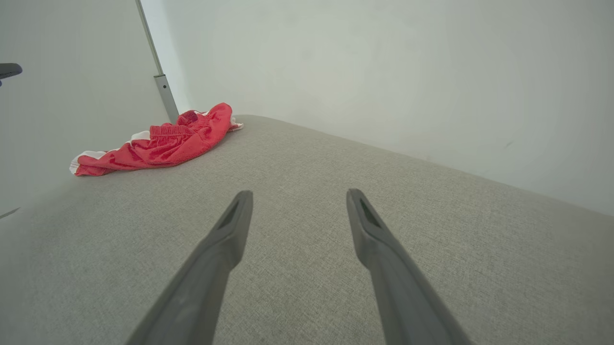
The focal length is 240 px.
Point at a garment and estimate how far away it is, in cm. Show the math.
Pixel: (167, 145)
Edge pixels: (87, 175), (233, 118)
Size in pixels = sqrt((233 - 87)^2 + (175 - 118)^2) = 157 px
Real size: about 25.9 cm
Depth = focal length * real size / size in pixels = 240 * 25.9 / 157 = 39.6 cm
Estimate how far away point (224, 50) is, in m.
0.753
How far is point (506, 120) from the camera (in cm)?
40.0
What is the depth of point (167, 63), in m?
0.956
